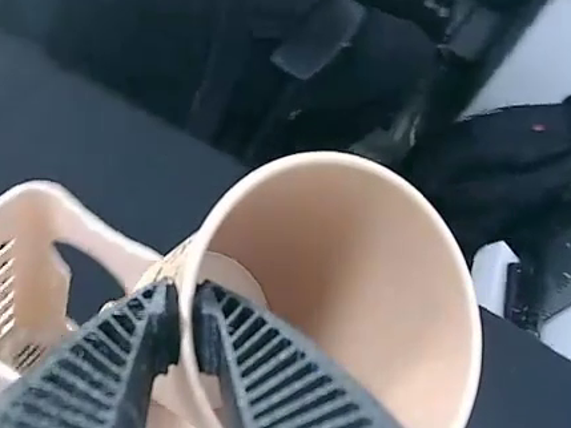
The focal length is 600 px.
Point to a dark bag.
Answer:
(565,164)

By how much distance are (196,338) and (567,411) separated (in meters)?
0.43

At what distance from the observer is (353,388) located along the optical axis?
0.321ft

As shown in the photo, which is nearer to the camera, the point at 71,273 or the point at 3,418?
the point at 3,418

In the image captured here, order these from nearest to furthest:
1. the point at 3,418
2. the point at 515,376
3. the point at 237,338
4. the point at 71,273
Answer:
the point at 3,418 < the point at 237,338 < the point at 71,273 < the point at 515,376

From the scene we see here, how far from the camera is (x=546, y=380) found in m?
0.48

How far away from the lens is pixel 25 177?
42.3 centimetres

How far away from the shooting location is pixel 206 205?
1.532ft

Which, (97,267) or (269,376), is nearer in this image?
(269,376)

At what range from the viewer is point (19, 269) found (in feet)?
0.97

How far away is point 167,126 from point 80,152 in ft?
0.26

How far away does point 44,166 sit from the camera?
0.43m

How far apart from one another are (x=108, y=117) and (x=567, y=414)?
0.41 m

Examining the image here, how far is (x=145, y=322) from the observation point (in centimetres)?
11.1

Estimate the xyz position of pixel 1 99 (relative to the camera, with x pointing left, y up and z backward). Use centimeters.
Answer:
(22.2, 9.0, -45.5)

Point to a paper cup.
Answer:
[364, 277]

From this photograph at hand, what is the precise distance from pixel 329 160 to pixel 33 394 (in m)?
0.09

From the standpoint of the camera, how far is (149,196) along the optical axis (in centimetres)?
45.2

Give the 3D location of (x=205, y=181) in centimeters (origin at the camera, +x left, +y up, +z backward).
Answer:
(6.4, 2.6, -47.9)
